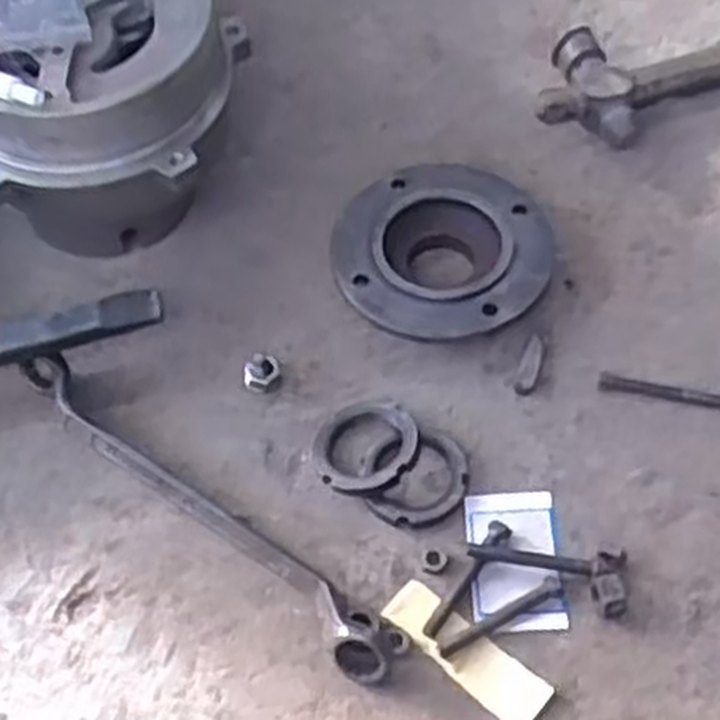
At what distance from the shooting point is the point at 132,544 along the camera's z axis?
66.1 cm

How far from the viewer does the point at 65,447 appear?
0.702 m

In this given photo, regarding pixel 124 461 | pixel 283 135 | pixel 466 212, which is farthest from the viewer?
pixel 283 135

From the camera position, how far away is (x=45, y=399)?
72.4 centimetres

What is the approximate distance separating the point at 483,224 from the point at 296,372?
0.171 m

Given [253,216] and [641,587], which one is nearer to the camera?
[641,587]

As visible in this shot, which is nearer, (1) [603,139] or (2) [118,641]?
(2) [118,641]

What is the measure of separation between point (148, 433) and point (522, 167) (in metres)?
0.352

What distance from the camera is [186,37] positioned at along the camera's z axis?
0.676 metres

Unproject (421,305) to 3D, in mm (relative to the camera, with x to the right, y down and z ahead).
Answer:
(43, -36, 706)

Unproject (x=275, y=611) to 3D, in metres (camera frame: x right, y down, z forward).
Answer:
(-0.051, 0.154, 0.629)

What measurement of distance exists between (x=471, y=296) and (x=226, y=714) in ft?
1.024

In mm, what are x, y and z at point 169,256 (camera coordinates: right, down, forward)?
(-140, -75, 784)

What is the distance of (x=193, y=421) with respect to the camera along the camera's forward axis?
2.324 ft

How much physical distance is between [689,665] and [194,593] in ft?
0.987

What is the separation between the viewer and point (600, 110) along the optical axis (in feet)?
2.655

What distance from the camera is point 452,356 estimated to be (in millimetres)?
721

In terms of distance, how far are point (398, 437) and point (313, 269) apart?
0.517 feet

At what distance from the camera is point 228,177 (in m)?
0.837

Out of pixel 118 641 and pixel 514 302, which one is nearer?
pixel 118 641

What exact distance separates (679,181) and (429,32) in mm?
252

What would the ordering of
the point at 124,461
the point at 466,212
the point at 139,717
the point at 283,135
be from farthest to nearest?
the point at 283,135
the point at 466,212
the point at 124,461
the point at 139,717

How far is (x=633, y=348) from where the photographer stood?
0.718m
